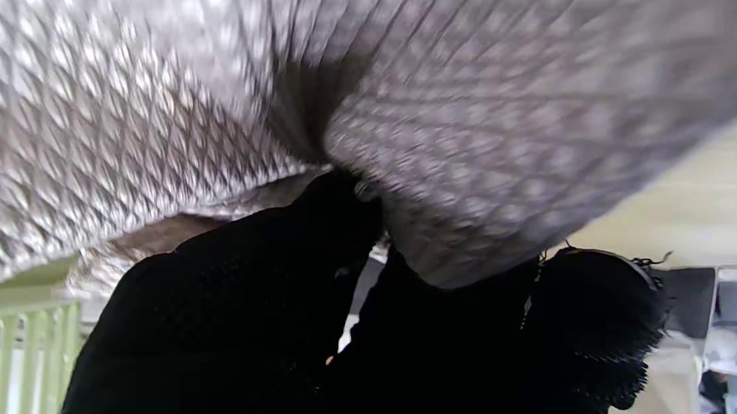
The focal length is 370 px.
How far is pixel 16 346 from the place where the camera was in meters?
0.187

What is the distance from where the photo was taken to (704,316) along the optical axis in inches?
22.77

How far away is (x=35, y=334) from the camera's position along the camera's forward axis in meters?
0.202

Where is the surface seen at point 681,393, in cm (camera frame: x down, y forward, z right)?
(26.7, 55.1, 44.8)

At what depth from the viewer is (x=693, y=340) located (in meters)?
0.574

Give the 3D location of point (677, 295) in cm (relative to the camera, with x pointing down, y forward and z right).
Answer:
(13.0, 57.1, 45.3)

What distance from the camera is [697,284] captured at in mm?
580

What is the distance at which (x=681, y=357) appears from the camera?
56.2 centimetres

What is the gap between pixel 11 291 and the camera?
0.571 ft

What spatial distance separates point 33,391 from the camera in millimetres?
200

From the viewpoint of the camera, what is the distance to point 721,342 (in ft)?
3.632
